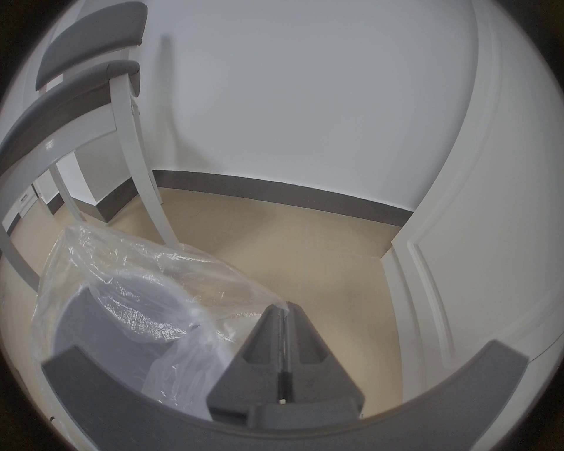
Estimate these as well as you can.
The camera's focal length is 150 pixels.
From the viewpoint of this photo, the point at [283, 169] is 50.9 cm away.
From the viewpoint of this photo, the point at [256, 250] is 43.4 cm away.
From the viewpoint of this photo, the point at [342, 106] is 34.9 cm away.
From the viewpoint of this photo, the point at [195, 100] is 36.1 cm away.
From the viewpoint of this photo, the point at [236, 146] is 46.7 cm away.
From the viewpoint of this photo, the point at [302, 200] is 57.9 cm away.
